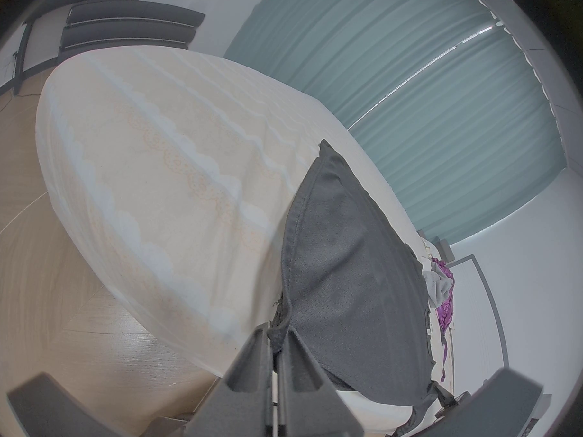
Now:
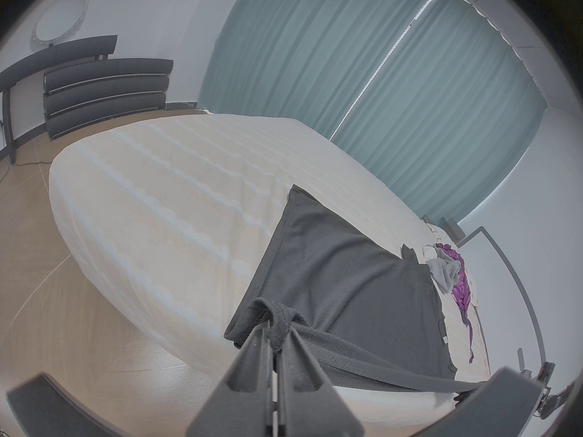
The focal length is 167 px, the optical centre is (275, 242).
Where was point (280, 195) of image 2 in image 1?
[304, 154]
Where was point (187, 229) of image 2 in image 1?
[188, 145]
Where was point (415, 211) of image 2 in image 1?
[412, 223]
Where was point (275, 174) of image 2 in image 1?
[299, 133]
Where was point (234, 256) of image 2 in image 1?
[246, 197]
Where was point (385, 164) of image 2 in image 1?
[396, 170]
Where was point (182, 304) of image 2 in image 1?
[153, 247]
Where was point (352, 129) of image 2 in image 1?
[372, 125]
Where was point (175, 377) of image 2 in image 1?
[139, 346]
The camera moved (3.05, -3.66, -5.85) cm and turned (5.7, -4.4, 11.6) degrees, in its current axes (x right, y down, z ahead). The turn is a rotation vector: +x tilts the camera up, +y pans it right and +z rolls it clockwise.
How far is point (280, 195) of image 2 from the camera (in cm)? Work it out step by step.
Same point in image 1: (304, 154)
Lens distortion: too large to triangulate
Depth ≈ 32.0 cm
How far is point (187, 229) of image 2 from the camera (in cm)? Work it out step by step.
Same point in image 1: (188, 145)
Lens distortion: too large to triangulate
Depth ≈ 18.8 cm
